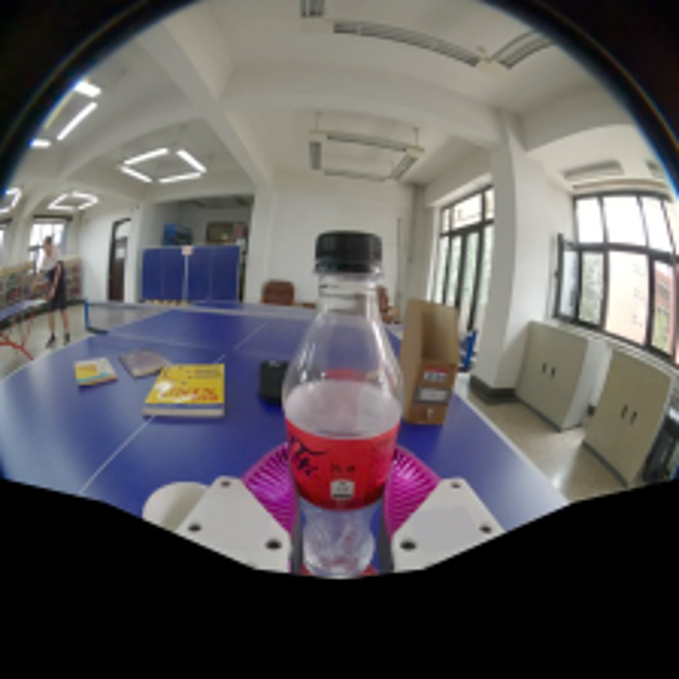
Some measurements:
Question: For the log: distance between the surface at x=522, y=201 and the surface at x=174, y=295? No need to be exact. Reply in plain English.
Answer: Just about 7.3 m.

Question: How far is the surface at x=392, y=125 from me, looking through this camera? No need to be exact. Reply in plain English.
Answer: Close to 3.1 m.

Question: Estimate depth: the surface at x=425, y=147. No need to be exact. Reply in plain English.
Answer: Roughly 3.6 m.

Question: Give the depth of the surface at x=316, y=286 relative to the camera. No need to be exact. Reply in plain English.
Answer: Maybe 6.2 m.

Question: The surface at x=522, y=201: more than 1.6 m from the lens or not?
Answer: yes

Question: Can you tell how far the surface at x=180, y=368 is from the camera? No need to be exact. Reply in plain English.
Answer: Looks like 0.6 m.

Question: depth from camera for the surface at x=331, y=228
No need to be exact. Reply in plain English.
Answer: I'd say 5.9 m.

